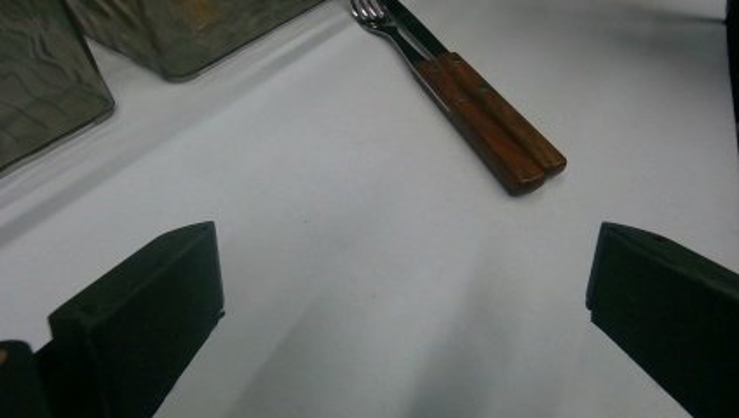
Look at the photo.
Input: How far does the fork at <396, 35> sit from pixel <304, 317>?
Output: The 3D distance between pixel <304, 317> and the fork at <396, 35> comes to 0.191 meters.
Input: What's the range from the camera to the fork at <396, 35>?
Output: From the viewpoint of this photo, the fork at <396, 35> is 0.242 meters away.
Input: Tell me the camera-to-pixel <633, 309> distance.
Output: Pixel <633, 309> sits 0.073 meters from the camera.
